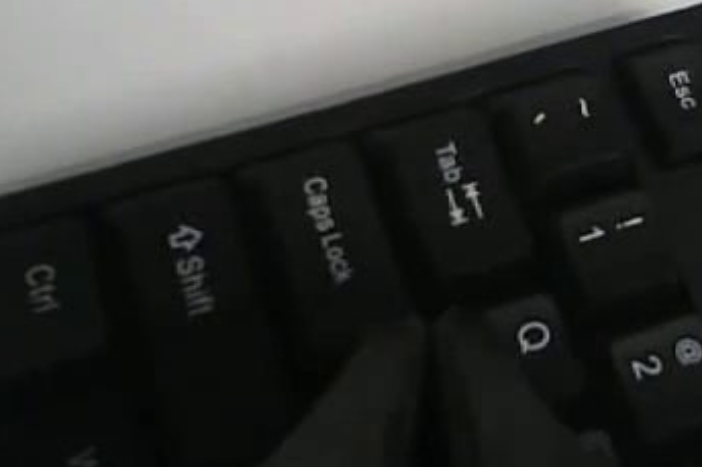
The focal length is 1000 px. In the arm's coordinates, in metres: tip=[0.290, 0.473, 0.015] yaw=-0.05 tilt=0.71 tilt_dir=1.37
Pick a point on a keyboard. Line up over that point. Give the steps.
Keyboard: at (70, 421)
Where the gripper would land: (399, 449)
Gap right in the image ≈ -0.043 m
Gap up in the image ≈ 0.002 m
Image right, in the arm's axes = (cos(yaw), sin(yaw)) = (cos(-0.05), sin(-0.05)) = (0.999, -0.050)
Image up, in the arm's axes = (-sin(yaw), cos(yaw)) = (0.050, 0.999)
Move = gap right × image right + gap up × image up = -0.043 × (0.999, -0.050) + 0.002 × (0.050, 0.999) = (-0.043, 0.004) m
New position = tip + move = (0.290, 0.473) + (-0.043, 0.004) = (0.247, 0.477) m
Distance to move = √((-0.043)² + 0.004²) = 0.043 m
Lined up to begin with (within 0.02 m)? 0.043 ≥ 0.02, so no
